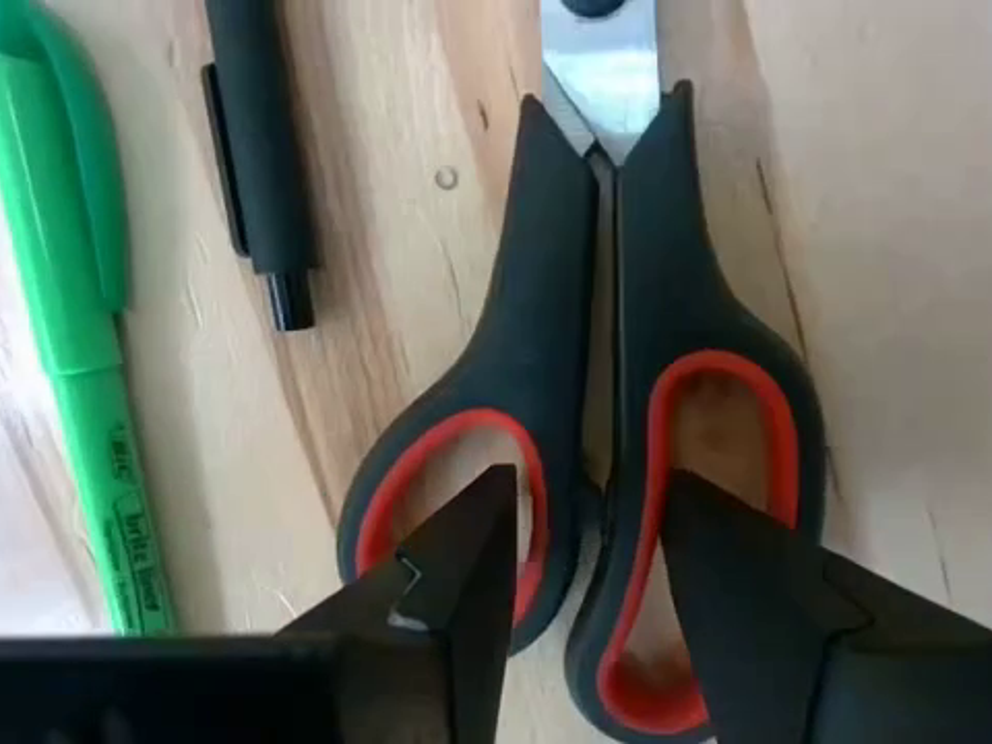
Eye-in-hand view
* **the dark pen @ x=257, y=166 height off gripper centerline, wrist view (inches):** up by 2.0
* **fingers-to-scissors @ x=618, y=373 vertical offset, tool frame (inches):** up by 0.9
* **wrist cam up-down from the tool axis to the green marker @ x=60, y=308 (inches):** up by 1.2
